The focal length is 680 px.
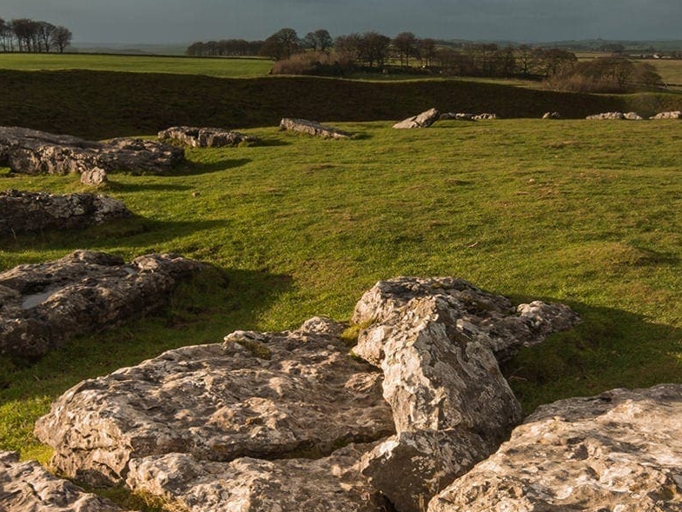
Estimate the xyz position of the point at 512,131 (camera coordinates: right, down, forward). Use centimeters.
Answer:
(993, -711, 3750)

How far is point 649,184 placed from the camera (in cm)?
2233

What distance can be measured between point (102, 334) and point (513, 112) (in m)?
58.2

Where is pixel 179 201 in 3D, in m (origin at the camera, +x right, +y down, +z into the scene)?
(-5.22, -1.90, 23.45)

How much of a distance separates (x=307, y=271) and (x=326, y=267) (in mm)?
453

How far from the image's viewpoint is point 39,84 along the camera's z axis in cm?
6023

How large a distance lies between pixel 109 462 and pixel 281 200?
15181 millimetres

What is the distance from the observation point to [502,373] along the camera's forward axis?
9896 mm

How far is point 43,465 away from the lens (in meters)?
8.44

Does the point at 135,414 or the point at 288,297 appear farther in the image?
the point at 288,297

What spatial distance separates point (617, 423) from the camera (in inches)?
280

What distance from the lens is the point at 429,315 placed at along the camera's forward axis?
30.2 feet

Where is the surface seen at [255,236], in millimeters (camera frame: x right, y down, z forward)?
(-2167, -566, 18840)

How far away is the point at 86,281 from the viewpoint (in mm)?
14064

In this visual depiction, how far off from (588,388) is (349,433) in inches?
160

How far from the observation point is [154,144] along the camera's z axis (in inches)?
1201

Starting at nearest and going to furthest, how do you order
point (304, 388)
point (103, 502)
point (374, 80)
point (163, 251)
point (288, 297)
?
point (103, 502) → point (304, 388) → point (288, 297) → point (163, 251) → point (374, 80)

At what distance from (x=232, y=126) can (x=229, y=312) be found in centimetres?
4507

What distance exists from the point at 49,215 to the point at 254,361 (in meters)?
12.8

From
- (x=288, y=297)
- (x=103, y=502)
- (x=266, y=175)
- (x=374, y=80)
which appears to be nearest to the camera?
(x=103, y=502)

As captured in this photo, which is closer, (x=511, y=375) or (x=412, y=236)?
(x=511, y=375)

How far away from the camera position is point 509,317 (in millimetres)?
11565
